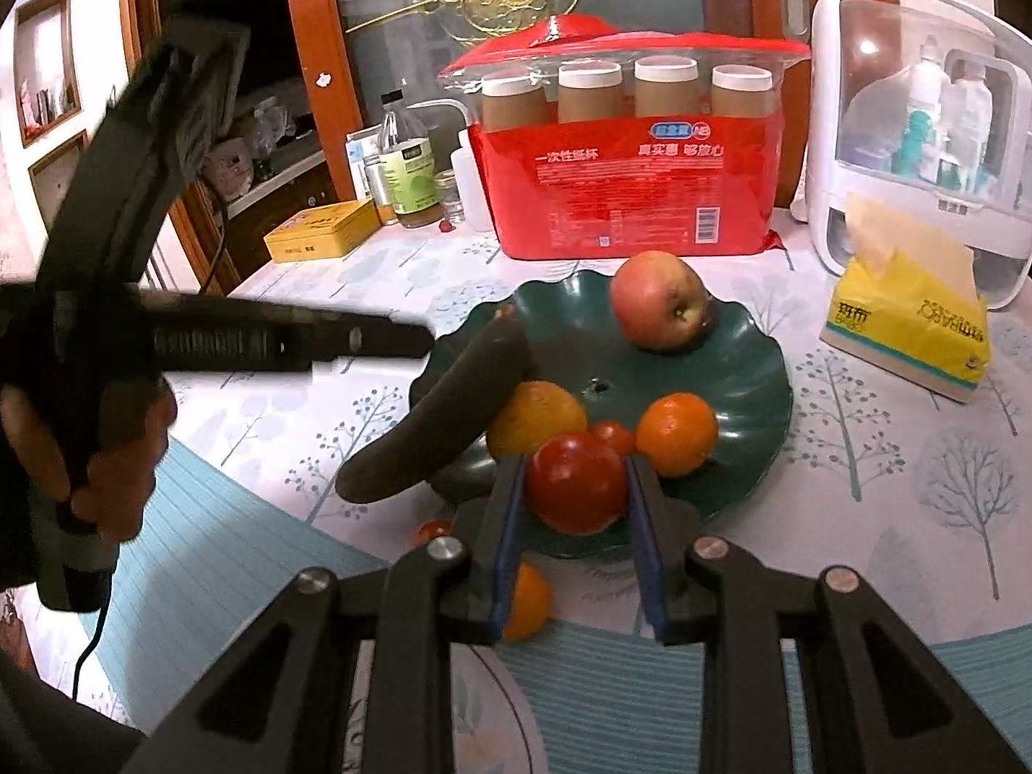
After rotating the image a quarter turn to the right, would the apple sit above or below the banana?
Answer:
below
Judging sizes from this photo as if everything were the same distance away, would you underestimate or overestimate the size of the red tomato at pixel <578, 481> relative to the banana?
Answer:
overestimate
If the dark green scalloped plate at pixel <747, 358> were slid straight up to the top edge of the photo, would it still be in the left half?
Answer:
no
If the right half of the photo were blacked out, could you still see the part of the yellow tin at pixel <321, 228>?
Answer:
yes
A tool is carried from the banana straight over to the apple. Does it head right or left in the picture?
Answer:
right
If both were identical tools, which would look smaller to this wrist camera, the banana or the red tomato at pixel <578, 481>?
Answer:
the banana
